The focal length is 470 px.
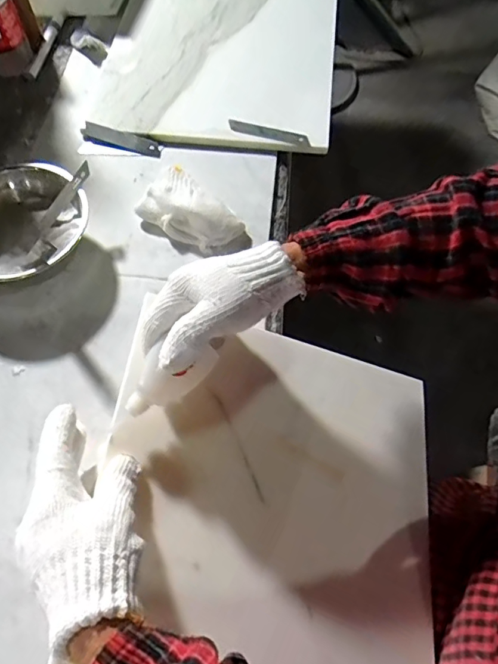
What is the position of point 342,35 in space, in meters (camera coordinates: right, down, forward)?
(0.379, -1.246, 2.054)

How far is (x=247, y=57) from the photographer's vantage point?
2.330 feet

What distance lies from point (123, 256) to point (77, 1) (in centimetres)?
48.4

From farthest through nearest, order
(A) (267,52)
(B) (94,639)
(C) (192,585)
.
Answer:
(A) (267,52) → (C) (192,585) → (B) (94,639)

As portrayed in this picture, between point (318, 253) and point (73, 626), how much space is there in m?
0.282

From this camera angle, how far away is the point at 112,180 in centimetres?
56.0

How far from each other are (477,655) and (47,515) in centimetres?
33.2

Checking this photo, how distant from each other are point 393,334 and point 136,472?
0.986 meters

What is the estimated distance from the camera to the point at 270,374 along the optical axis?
0.443 meters

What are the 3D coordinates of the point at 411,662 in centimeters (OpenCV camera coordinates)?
(12.8, 26.7, 39.1)

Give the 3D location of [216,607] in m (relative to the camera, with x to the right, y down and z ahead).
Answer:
(-0.026, 0.204, 0.346)

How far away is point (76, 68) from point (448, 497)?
0.713 m

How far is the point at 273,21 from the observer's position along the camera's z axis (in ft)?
2.419

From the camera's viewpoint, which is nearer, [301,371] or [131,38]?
[301,371]

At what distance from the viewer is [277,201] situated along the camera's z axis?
0.556 meters

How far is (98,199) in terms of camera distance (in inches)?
21.72

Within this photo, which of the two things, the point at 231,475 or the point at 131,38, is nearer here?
the point at 231,475

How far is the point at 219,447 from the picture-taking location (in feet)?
1.294

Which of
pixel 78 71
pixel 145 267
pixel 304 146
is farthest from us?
pixel 78 71

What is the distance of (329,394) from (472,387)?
0.920 meters

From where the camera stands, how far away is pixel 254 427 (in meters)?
0.418

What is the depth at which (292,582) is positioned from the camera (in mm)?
376

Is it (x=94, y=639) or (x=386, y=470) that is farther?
(x=386, y=470)
